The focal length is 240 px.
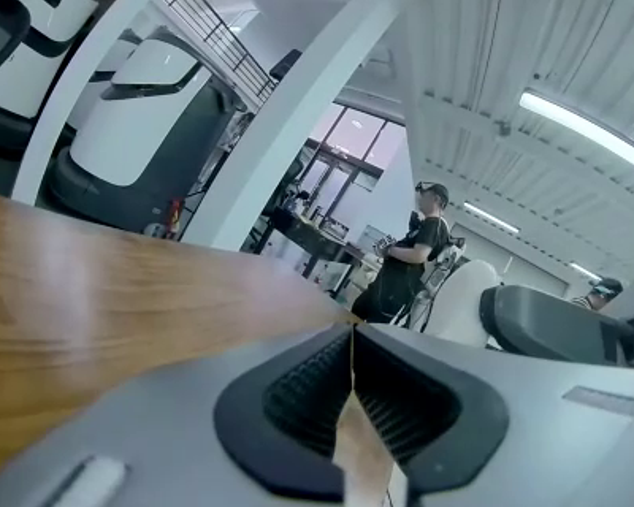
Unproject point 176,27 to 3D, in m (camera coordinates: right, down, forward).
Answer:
(-3.089, -4.376, 3.259)

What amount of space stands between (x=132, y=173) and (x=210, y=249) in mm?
879

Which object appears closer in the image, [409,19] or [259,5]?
[409,19]

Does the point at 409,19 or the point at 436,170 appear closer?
the point at 409,19

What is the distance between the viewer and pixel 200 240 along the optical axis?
1.243 metres

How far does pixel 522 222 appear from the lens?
3322 millimetres

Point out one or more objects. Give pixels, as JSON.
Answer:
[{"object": "table", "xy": [34, 314]}]

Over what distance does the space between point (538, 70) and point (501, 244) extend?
11.089 feet

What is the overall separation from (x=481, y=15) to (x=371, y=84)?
17.689 ft

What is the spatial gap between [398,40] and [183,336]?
253.5 cm

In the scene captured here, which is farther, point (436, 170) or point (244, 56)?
point (244, 56)

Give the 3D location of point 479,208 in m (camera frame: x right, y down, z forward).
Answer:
(2.919, -0.736, 3.659)

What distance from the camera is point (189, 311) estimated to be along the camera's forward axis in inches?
15.05

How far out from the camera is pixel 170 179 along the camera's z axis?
1.252 meters

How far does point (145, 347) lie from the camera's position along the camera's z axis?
10.43 inches

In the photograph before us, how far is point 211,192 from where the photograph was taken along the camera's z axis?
1.244m

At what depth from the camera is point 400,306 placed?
1.527 m

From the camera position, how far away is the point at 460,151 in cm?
295.9
